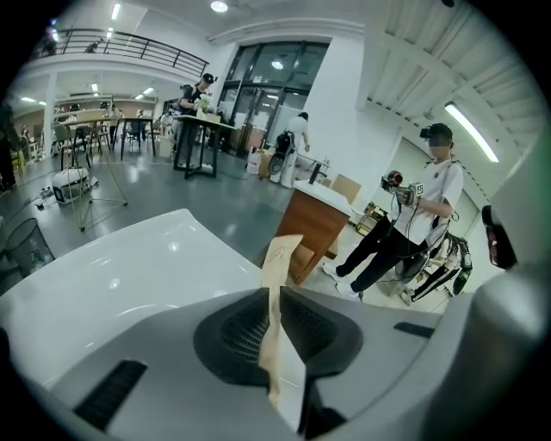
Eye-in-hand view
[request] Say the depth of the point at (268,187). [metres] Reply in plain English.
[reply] The depth of the point at (268,187) is 2.405m.
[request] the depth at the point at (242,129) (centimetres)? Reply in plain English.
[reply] From the viewpoint of this photo, the point at (242,129) is 403.7cm away.
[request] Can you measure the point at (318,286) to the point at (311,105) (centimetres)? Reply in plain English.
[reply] Between the point at (318,286) and the point at (311,105), the distance is 398.8cm.
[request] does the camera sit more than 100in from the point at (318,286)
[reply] no
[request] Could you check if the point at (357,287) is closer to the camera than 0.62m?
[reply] no
